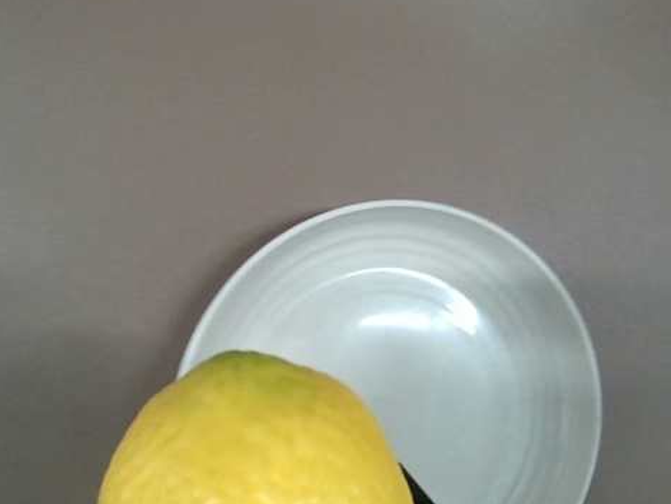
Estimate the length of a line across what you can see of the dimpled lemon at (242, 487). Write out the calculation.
Real span ≈ 5.7 cm
Opposite edges: (102, 487), (407, 487)
Apparent span = 407 - 102 = 305 px
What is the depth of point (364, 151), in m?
0.27
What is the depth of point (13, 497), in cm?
23.5
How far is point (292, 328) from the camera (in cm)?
24.8
